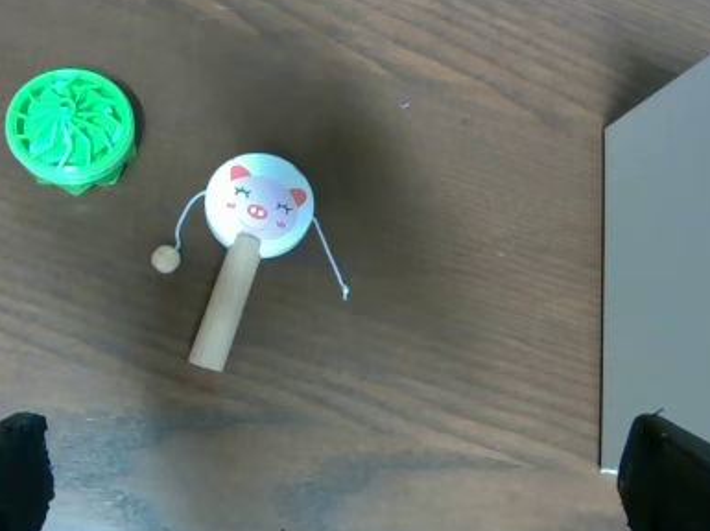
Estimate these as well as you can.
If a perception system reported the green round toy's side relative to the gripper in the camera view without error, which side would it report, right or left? left
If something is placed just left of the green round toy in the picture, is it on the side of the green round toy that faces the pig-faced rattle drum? no
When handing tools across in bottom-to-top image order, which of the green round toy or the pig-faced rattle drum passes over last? the green round toy
